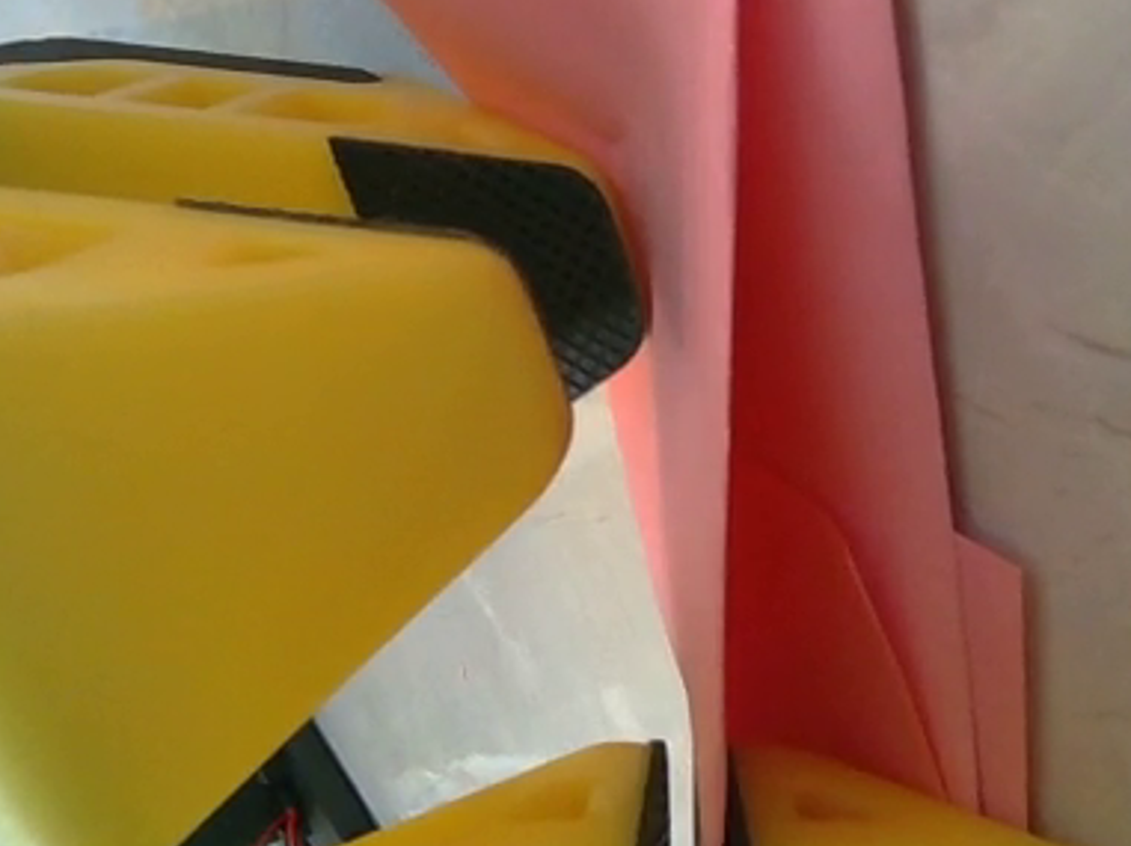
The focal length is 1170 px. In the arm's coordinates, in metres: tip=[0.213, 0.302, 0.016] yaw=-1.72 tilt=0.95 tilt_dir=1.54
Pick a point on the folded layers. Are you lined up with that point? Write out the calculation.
Folded layers: at (823, 238)
Spot straight below the gripper: (769, 754)
Error right in the image: about 0.003 m
Error up in the image: about 0.048 m
Image right, in the arm's axes = (cos(yaw), sin(yaw)) = (cos(-1.72), sin(-1.72)) = (-0.149, -0.989)
Image up, in the arm's axes = (-sin(yaw), cos(yaw)) = (0.989, -0.149)
Move = error right * image right + error up * image up = 0.003 * (-0.149, -0.989) + 0.048 * (0.989, -0.149) = (0.047, -0.010) m
Target = tip + move = (0.213, 0.302) + (0.047, -0.010) = (0.260, 0.292) m
Length of the move = sqrt(0.047^2 + (-0.010)^2) = 0.048 m
Lined up (within 0.02 m)? 0.048 >= 0.02, so no
